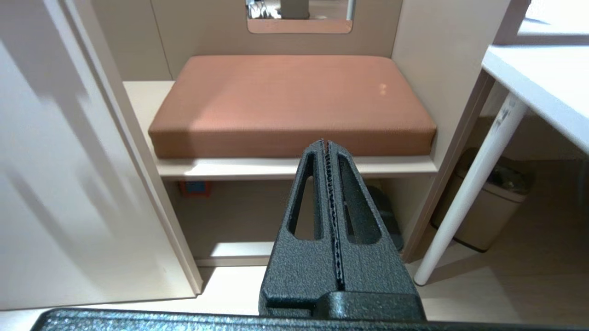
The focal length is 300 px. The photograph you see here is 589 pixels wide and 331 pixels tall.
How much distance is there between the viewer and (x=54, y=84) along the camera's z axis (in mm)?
449

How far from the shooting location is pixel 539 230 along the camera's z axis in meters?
1.09

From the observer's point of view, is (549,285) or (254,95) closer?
(254,95)

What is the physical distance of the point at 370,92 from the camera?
822 mm

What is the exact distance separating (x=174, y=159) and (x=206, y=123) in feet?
0.43

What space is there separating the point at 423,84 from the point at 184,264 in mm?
797

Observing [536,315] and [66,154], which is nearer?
[66,154]

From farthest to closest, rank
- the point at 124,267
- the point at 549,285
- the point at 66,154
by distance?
the point at 549,285 → the point at 124,267 → the point at 66,154

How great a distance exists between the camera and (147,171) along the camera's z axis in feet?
1.92

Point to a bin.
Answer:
(492, 211)

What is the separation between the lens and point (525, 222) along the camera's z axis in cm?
111.4

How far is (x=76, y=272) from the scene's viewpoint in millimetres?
767

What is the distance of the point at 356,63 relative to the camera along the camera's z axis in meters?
0.97

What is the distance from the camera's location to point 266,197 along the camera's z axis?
3.663ft

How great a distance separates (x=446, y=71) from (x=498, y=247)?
723 millimetres

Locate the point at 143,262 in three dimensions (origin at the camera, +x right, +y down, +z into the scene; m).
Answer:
(-0.390, 0.246, 0.763)

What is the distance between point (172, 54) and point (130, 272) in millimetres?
703

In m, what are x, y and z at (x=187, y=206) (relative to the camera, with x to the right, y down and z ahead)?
(-0.396, 0.145, 1.086)
